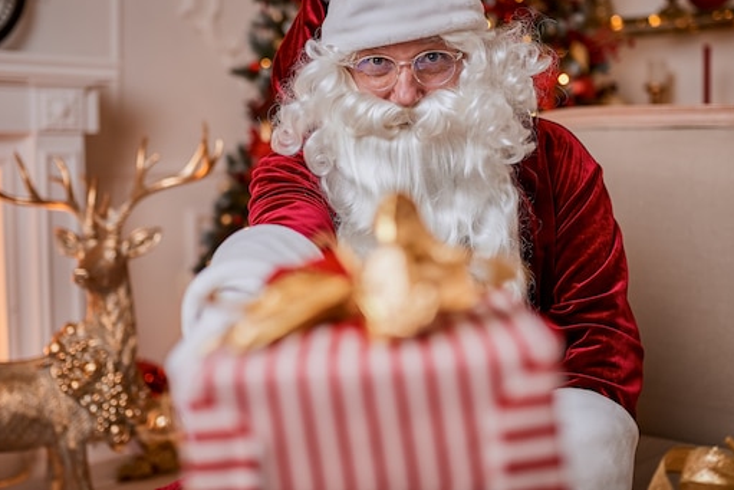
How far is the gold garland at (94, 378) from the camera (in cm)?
186.8
